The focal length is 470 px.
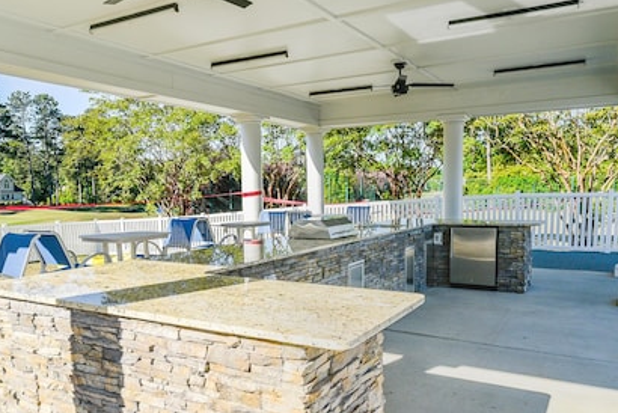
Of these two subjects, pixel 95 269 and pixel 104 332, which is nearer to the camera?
pixel 104 332

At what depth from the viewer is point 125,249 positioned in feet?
32.9

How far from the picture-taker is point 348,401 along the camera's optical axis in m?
1.93

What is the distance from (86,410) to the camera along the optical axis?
228 cm

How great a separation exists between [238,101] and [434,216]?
18.4 feet

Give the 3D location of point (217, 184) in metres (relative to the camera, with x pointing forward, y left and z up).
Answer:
(19.75, 3.82, 0.91)

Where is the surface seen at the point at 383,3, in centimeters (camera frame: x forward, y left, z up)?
(443, -69, 188)

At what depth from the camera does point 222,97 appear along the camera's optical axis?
7610 mm

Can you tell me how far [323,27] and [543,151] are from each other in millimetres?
12517

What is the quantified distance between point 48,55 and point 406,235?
15.4 feet

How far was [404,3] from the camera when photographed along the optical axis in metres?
4.44

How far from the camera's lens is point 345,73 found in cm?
722

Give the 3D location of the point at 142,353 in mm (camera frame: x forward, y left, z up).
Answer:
(2066, 736, -649)

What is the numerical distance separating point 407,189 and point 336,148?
10.5 feet

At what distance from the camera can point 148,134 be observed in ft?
50.6

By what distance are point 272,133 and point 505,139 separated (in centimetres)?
948

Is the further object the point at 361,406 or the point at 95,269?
the point at 95,269

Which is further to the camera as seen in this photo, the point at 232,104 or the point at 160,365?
the point at 232,104

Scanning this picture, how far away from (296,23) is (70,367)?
12.7ft

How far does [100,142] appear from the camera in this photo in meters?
15.7

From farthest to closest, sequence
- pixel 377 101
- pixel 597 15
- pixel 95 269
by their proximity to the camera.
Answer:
pixel 377 101
pixel 597 15
pixel 95 269

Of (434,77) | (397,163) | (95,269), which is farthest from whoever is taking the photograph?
(397,163)

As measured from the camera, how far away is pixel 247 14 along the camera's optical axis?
15.2 feet
